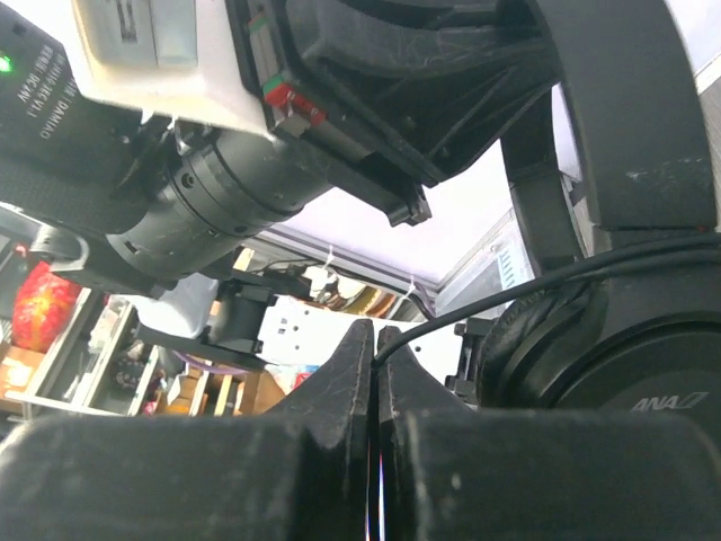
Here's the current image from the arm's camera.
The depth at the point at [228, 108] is 13.0 centimeters.
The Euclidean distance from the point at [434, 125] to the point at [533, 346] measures 8.9 centimeters.
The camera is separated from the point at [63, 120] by 16.9 centimeters.
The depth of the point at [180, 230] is 20.4 centimeters.
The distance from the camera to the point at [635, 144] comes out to 13.6 centimeters.
